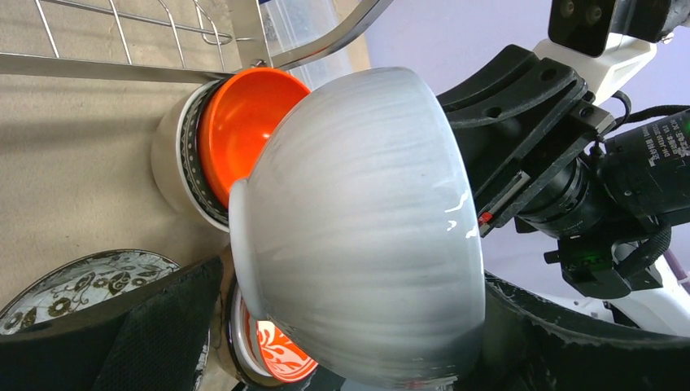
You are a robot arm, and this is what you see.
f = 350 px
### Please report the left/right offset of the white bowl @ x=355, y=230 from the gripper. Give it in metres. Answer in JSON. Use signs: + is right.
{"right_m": 0.009}

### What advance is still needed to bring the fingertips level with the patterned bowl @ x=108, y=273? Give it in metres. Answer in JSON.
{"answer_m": 0.023}

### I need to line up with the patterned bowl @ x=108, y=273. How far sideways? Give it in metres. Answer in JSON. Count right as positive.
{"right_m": -0.134}

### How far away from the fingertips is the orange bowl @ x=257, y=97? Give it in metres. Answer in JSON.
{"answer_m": 0.154}

